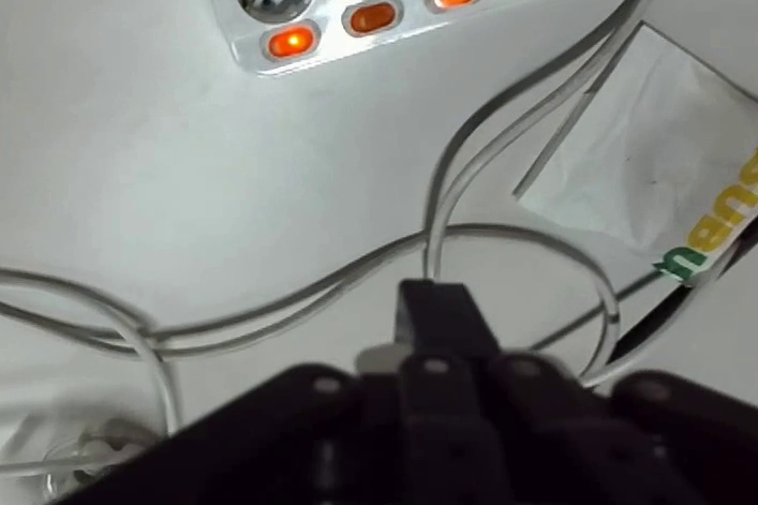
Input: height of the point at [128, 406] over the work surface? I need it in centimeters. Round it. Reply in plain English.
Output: Its height is 0 centimetres.
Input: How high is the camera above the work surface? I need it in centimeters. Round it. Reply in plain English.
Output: The camera is at 42 centimetres.
